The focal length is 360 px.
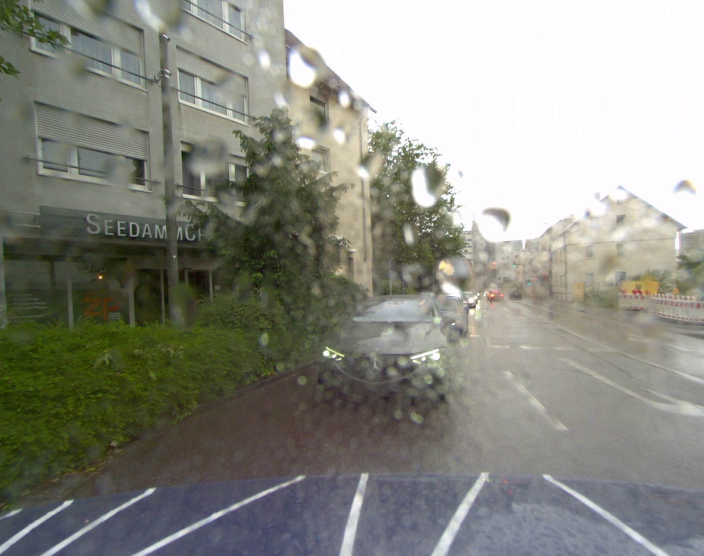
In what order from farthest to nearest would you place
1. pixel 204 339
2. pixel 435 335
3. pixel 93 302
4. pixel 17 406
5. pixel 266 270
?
pixel 93 302 → pixel 266 270 → pixel 204 339 → pixel 435 335 → pixel 17 406

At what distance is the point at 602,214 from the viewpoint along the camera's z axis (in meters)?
35.8

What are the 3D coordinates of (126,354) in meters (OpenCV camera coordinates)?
(-2.65, 0.91, 4.26)

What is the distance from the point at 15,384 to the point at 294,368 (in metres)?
4.51

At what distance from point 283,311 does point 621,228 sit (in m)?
40.2

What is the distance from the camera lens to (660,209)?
33814 millimetres

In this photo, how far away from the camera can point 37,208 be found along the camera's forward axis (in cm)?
800

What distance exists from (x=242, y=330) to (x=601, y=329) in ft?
133

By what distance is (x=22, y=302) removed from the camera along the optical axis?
385 inches

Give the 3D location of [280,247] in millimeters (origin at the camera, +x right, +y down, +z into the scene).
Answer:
(-1728, -735, 8823)

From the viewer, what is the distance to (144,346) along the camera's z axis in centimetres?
466

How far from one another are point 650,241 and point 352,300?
37502mm

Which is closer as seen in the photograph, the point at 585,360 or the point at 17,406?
the point at 17,406

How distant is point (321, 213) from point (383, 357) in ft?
15.5

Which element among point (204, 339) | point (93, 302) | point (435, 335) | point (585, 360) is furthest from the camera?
point (93, 302)

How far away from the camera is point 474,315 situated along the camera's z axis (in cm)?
2331

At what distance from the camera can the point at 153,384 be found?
4114 mm

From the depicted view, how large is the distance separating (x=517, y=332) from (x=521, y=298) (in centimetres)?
4458

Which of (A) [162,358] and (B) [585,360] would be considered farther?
(B) [585,360]

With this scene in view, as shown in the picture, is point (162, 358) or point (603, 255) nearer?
point (162, 358)

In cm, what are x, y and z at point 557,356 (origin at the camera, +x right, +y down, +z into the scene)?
(526, 200, 876)

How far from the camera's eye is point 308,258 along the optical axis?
8073 mm

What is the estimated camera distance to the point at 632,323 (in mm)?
22199
